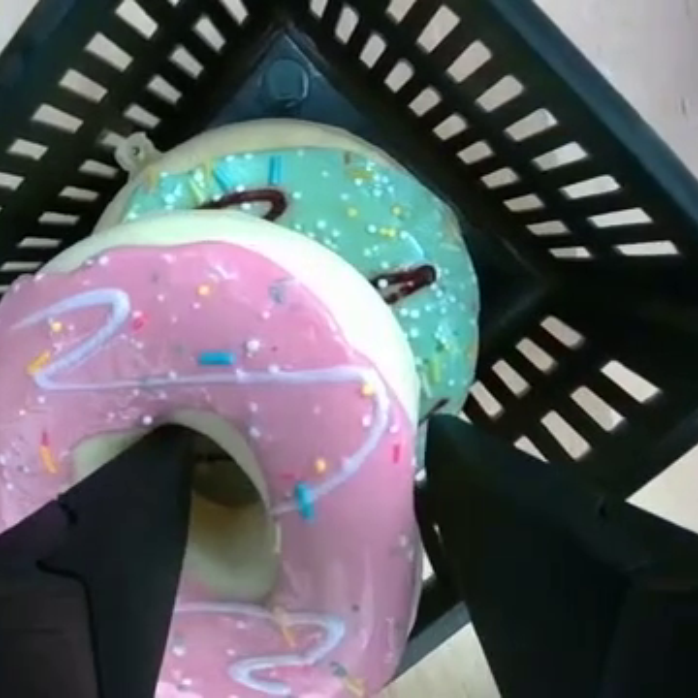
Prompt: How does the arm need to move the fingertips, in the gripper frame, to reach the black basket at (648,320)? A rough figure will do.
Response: To get to the black basket at (648,320): 53 millimeters to the right, 23 millimeters up and 4 millimeters forward.

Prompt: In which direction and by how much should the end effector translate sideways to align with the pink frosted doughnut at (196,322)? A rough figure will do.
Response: Estimate: 19 millimeters to the left.

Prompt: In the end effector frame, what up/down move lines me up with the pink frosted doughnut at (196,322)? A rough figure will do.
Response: Looks like 30 millimeters up.

